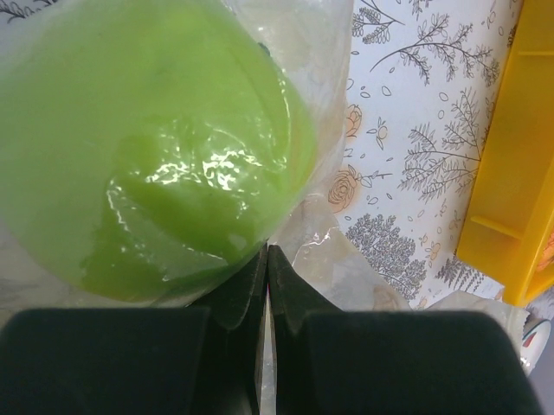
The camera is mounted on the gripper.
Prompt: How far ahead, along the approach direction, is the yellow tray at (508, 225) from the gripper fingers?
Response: Still 7.3 cm.

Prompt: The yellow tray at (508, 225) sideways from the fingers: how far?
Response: Roughly 18.1 cm to the right.

